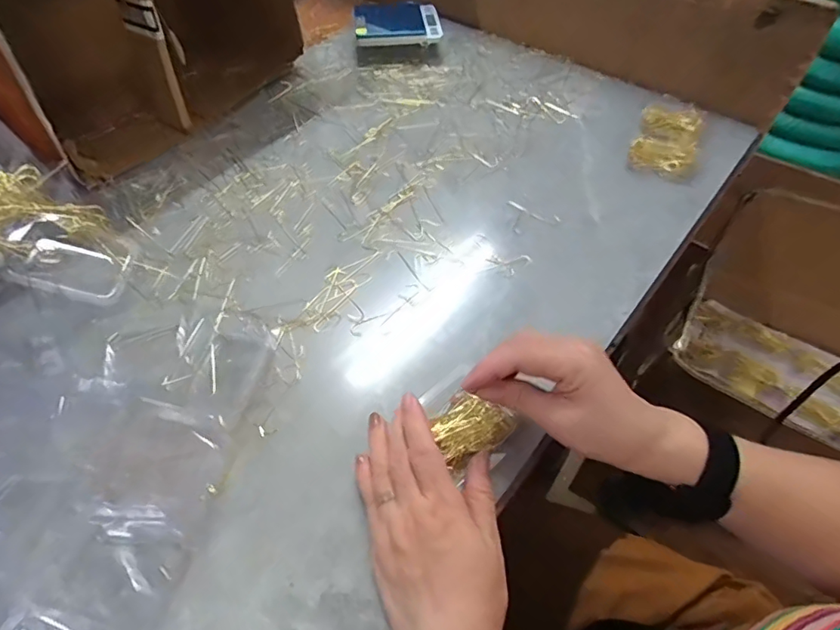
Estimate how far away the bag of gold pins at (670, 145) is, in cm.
59.4
